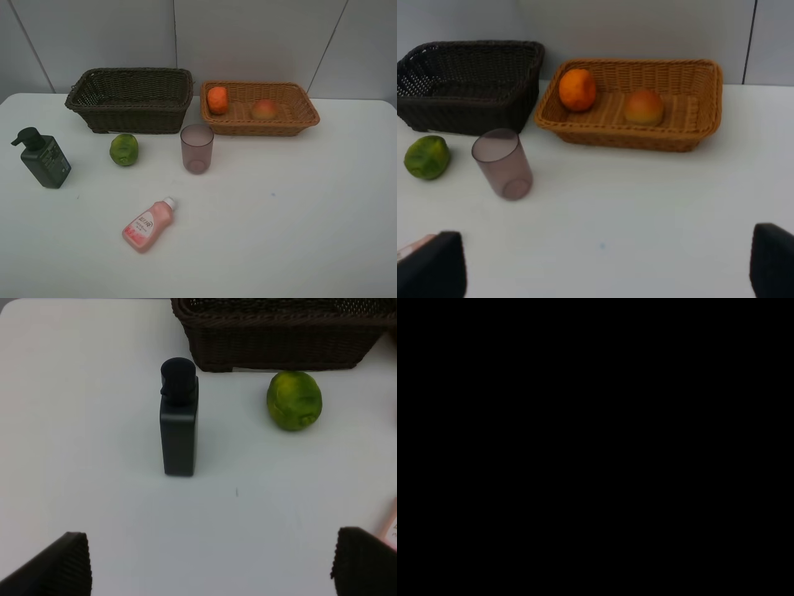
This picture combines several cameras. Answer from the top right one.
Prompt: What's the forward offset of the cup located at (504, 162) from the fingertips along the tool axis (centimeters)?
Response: approx. 37 cm

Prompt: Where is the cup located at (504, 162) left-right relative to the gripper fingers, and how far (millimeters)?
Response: left: 128 mm

